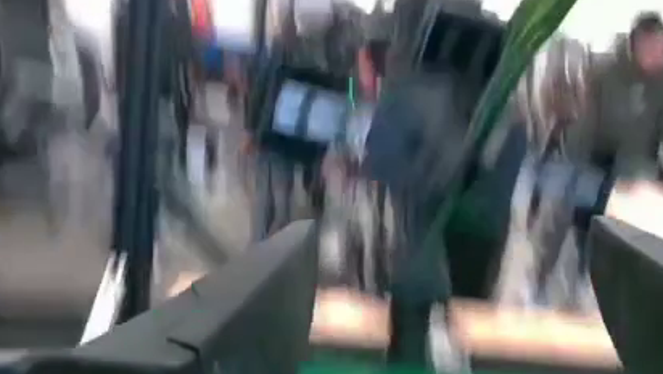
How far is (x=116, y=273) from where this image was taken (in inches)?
25.78

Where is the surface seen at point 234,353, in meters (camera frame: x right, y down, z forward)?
(-0.012, 0.021, 0.070)

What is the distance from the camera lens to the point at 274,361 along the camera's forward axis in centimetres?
8.4

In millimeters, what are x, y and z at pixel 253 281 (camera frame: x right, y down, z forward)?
(-11, 13, 78)

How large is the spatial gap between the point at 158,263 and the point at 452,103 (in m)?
0.558

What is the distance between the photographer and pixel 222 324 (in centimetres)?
6.7

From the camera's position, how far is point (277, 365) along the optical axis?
8.5 centimetres

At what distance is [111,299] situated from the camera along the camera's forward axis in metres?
0.640

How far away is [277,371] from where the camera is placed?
3.36 inches

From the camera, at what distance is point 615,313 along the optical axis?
0.293 ft

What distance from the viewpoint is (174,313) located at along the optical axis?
0.070 meters

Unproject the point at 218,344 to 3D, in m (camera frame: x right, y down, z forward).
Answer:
(-0.013, 0.018, 0.065)

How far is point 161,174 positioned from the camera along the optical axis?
2.139 ft
